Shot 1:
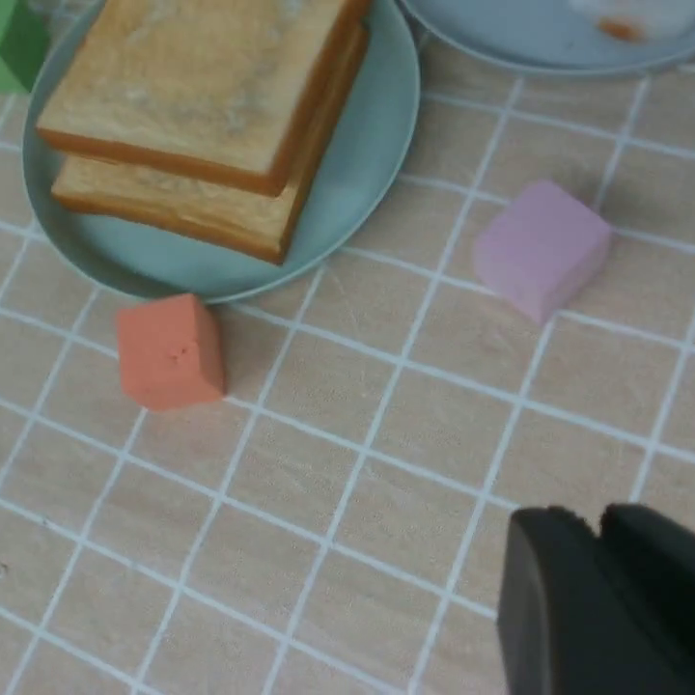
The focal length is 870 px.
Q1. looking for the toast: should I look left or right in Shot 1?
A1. left

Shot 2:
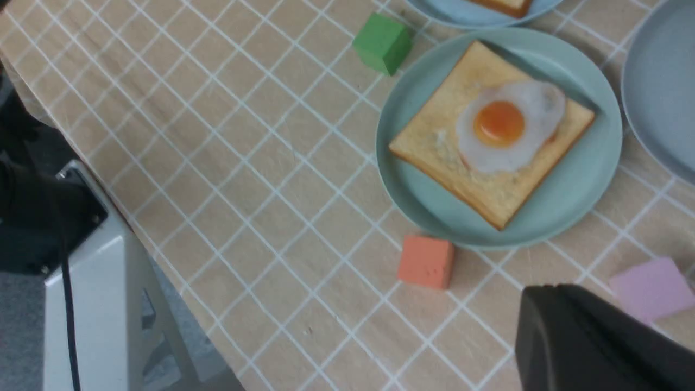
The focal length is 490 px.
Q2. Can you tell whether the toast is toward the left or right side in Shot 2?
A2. right

